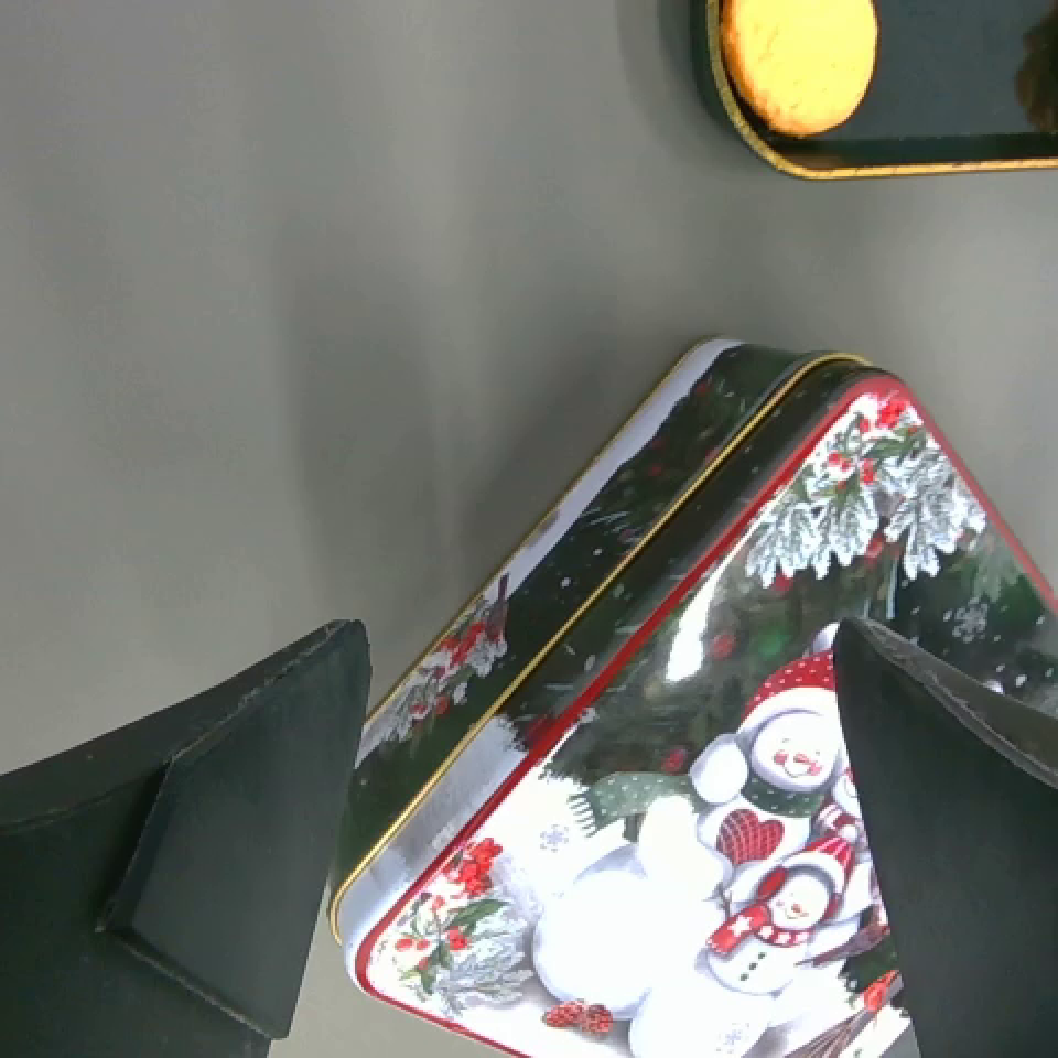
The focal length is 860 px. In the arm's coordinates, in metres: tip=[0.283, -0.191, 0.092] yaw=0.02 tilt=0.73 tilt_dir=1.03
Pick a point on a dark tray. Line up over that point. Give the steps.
Dark tray: at (981, 87)
Where the gripper would land: (471, 534)
Offset right in the picture ≈ 0.148 m
Offset up in the picture ≈ 0.113 m
Picture right, in the arm's axes = (cos(yaw), sin(yaw)) = (cos(0.02), sin(0.02)) = (1.000, 0.020)
Picture up, in the arm's axes = (-sin(yaw), cos(yaw)) = (-0.020, 1.000)
Move = offset right × picture right + offset up × picture up = 0.148 × (1.000, 0.020) + 0.113 × (-0.020, 1.000) = (0.146, 0.116) m
Goal = tip + move = (0.283, -0.191) + (0.146, 0.116) = (0.429, -0.075) m
Length of the move = √(0.146² + 0.116²) = 0.186 m
Already lined up (within 0.02 m)? 0.186 ≥ 0.02, so no
